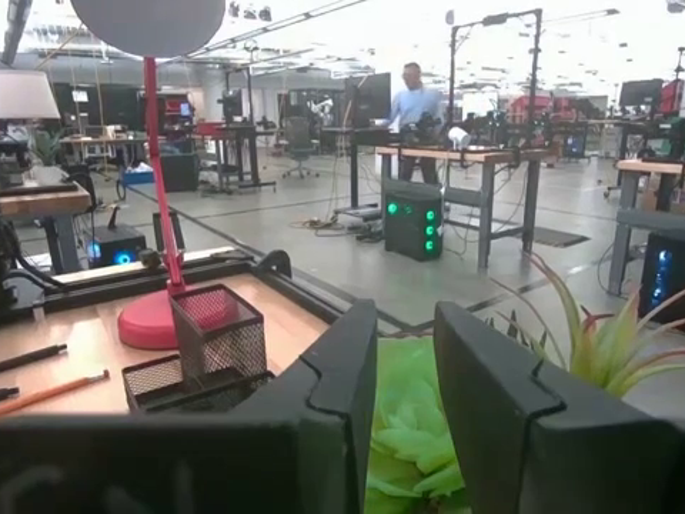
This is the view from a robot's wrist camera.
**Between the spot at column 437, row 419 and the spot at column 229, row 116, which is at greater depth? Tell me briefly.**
Looks like the spot at column 229, row 116.

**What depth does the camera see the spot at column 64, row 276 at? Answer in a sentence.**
The depth is 77 centimeters.

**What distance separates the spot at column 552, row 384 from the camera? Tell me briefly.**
Estimated at 6 centimeters.

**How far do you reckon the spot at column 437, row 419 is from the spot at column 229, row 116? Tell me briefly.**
Close to 491 centimeters.

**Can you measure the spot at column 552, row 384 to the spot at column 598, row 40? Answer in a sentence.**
They're about 492 centimeters apart.

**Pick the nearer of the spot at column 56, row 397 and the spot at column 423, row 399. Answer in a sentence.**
That would be the spot at column 423, row 399.

